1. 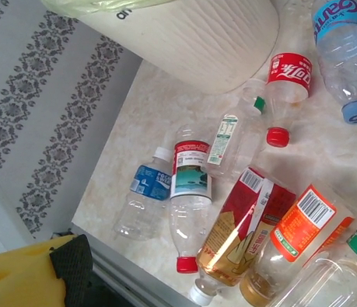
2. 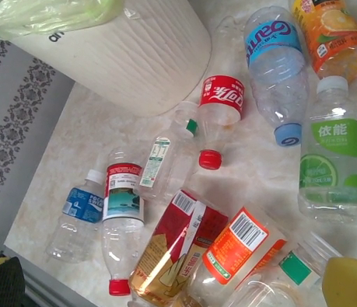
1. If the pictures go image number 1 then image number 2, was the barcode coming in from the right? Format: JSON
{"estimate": "yes"}
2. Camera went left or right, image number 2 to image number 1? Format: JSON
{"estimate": "left"}
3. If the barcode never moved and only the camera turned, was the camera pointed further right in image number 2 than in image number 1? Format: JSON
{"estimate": "yes"}
